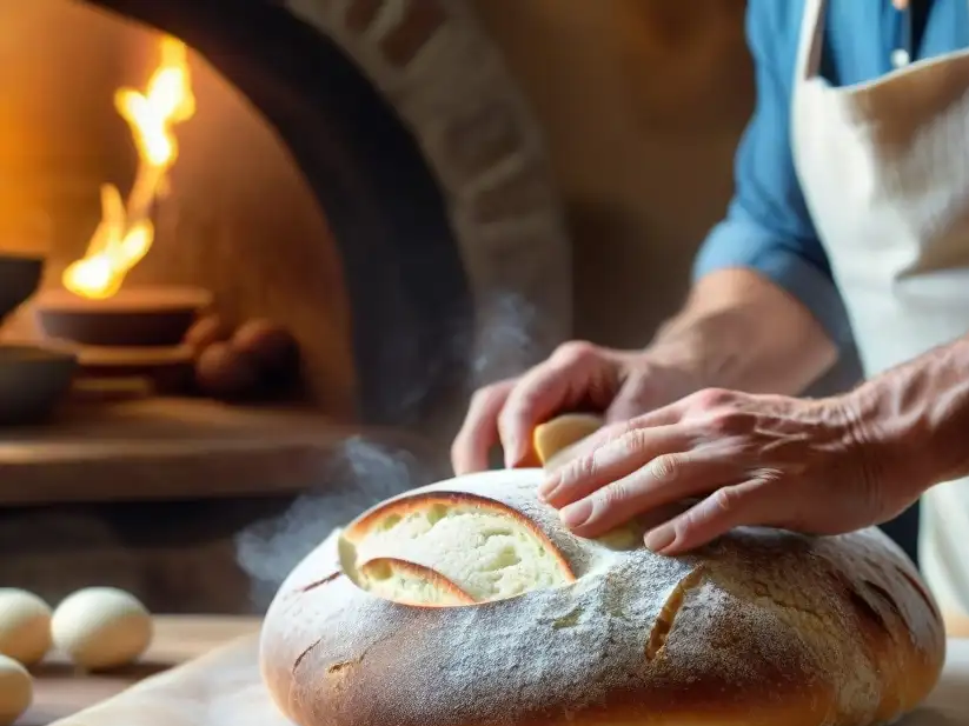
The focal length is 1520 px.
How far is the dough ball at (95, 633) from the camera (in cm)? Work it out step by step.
Endpoints: (51, 628), (153, 628)
Real size ≈ 8.6 cm
Apparent size = 153 - 51 = 102 px
Depth = focal length * real size / apparent size = 1520 * 8.6 / 102 = 128.2 cm
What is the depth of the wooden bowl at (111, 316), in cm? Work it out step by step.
Endpoints: (34, 302), (211, 302)
Real size ≈ 33.5 cm
Apparent size = 211 - 34 = 177 px
Depth = focal length * real size / apparent size = 1520 * 33.5 / 177 = 287.7 cm
